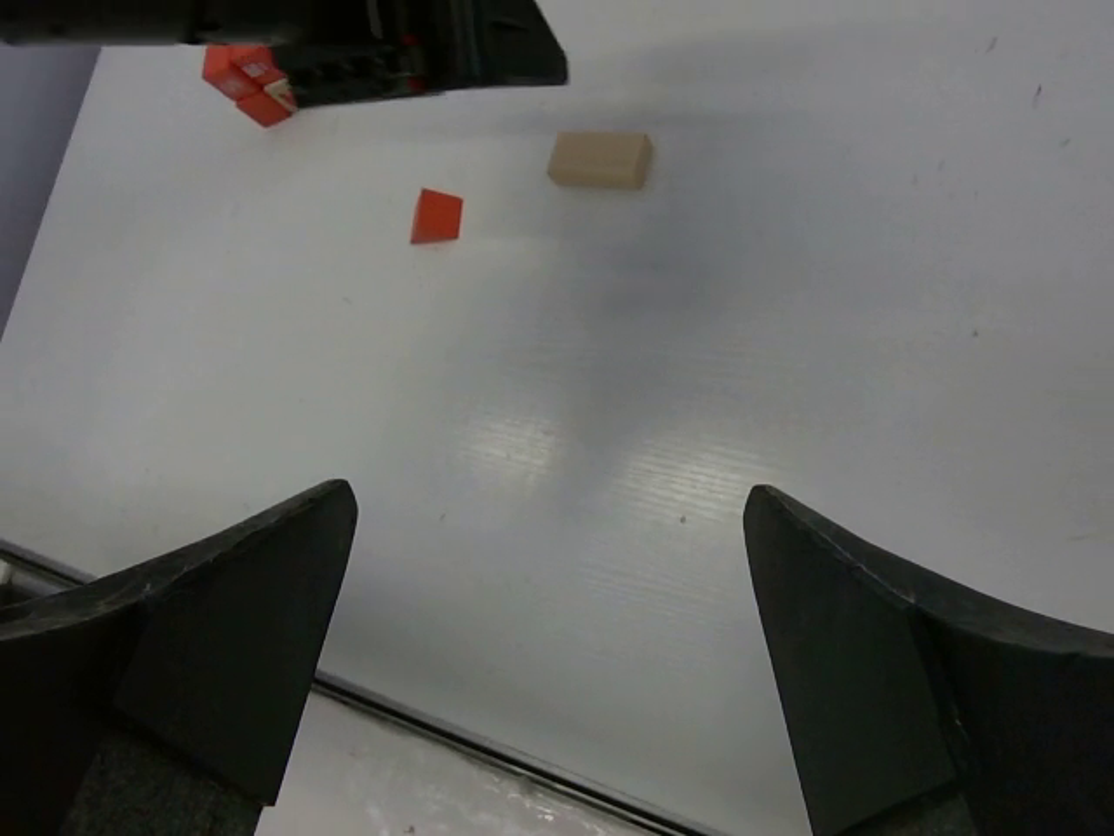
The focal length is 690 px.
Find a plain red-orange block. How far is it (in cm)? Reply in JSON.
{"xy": [439, 213], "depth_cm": 45.3}
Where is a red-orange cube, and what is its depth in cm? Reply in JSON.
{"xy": [221, 74], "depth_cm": 50.5}
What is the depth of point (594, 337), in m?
0.391
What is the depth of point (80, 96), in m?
0.726
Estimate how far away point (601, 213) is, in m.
0.407
